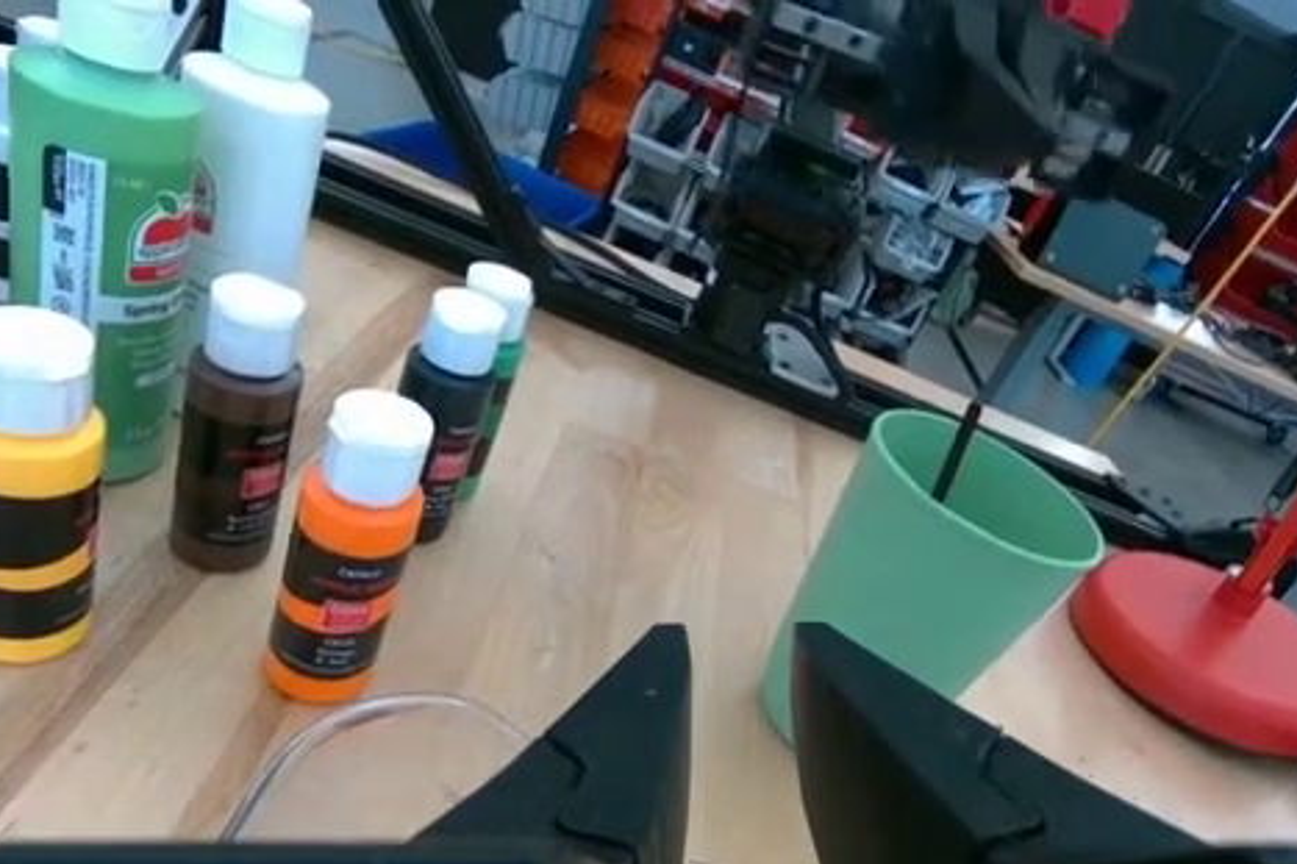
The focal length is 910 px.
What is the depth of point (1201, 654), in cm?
46.6
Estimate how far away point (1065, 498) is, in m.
0.318
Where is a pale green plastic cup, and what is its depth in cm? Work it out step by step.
Pixel: (937, 579)
Endpoints: (816, 553), (1010, 643)
Apparent span = √((1010 − 816)² + (643 − 553)²) = 214 px
Actual span ≈ 6.9 cm
Depth = focal length × actual span / apparent span = 910 × 6.9 / 214 = 29.3 cm
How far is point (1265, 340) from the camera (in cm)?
229.7
